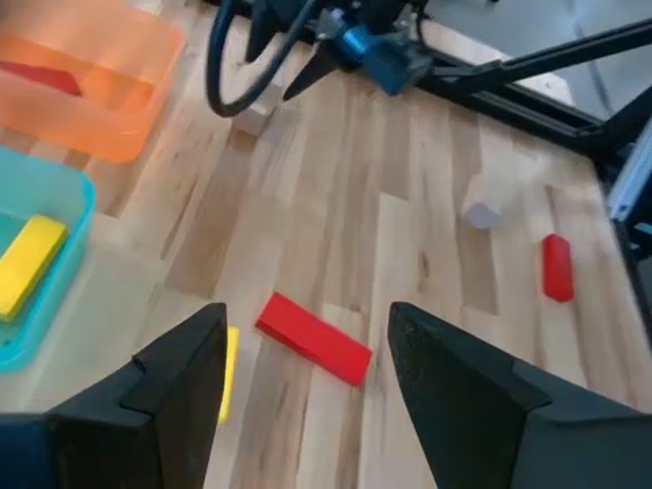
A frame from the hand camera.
Straight-line range from the fingertips to the red bar: 227 millimetres.
